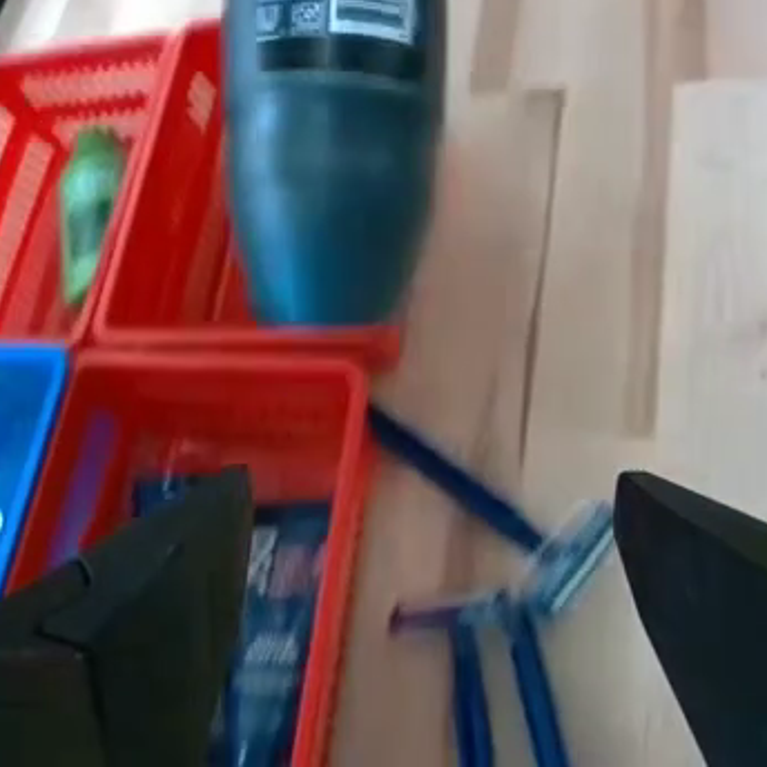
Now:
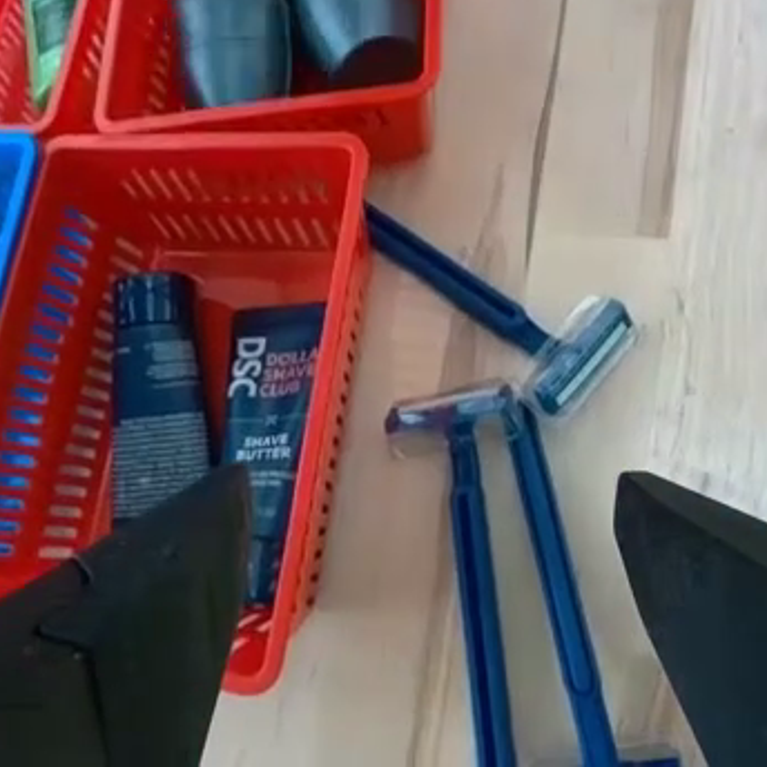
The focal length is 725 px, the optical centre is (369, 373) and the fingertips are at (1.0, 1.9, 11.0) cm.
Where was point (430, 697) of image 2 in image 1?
out of view
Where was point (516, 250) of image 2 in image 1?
[511, 449]
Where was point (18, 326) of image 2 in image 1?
[47, 520]
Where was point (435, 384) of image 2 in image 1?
[437, 581]
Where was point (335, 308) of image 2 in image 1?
[340, 516]
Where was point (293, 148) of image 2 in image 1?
[293, 373]
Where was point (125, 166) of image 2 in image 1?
[146, 378]
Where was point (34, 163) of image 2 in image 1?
[65, 376]
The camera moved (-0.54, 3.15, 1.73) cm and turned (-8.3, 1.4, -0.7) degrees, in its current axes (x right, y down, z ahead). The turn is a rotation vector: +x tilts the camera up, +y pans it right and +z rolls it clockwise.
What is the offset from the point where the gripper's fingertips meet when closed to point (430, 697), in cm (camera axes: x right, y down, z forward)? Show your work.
Match in image 1: out of view, so can't triangulate
Estimated depth ≈ 21.6 cm
Right of the camera = (x − centre x) × depth / focal length = (430 − 369) × 21.6 / 725 = 1.8 cm
Down from the camera = (y − centre y) × depth / focal length = (697 − 373) × 21.6 / 725 = 9.7 cm
From the fingertips = (right, down, depth) − fingertips = (1.8, 9.7, 21.6) − (1.0, 1.9, 11.0) = (0.8, 7.8, 10.6) cm
Is that point where the fingertips would close? no
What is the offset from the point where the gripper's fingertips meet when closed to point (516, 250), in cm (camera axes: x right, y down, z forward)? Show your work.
Match in image 1: (511, 449)
Lens distortion: small
Corrected for the turn = (511, 449) rotated by (8.3, -1.4, 0.7) degrees = (492, 345)
Shift in y = 345 − 250 = 95 px
Pixels from centre = 345 − 373 = -28 px
Depth = (focal length × move down − pixels from centre × move ahead) / shift = (725 × 3.15 − (-28) × 1.73) / 95 = (2283.75 − (-48.44)) / 95 = 2332.19 / 95 = 24.5 cm
Right of the camera = (x − centre x) × depth / focal length = (516 − 369) × 24.5 / 725 = 5.0 cm
Down from the camera = (y − centre y) × depth / focal length = (250 − 373) × 24.5 / 725 = -4.2 cm
From the fingertips = (right, down, depth) − fingertips = (5.0, -4.2, 24.5) − (1.0, 1.9, 11.0) = (4.0, -6.1, 13.5) cm
Is that point where the fingertips would close? no
